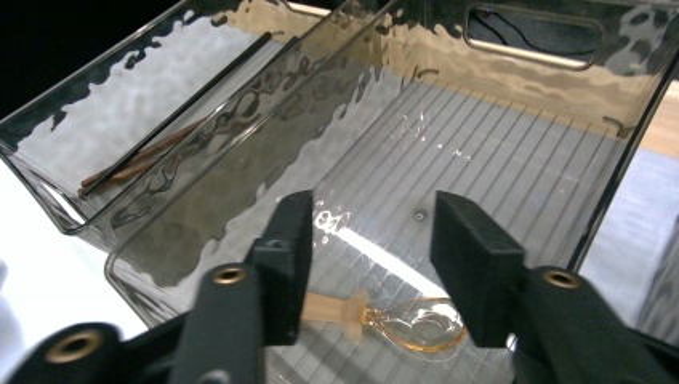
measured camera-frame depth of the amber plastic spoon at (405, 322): 180 mm
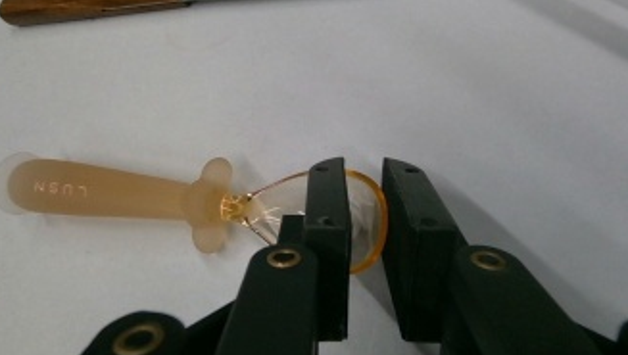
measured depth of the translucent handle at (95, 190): 127 mm
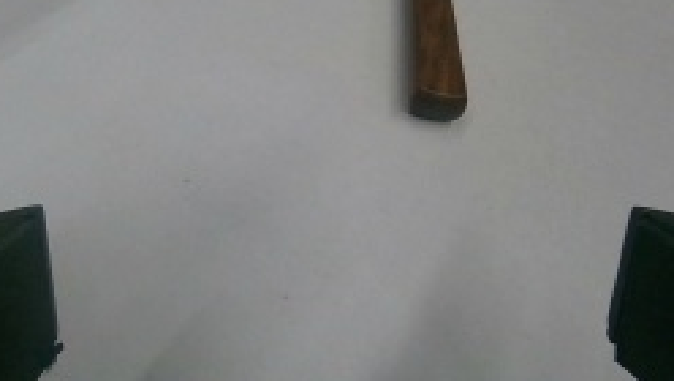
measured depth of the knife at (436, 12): 192 mm
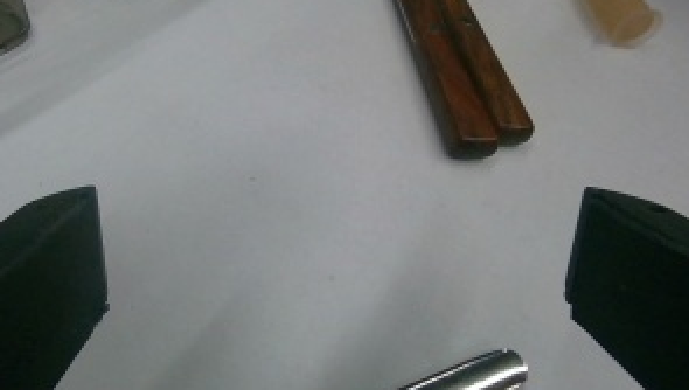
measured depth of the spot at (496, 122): 181 mm
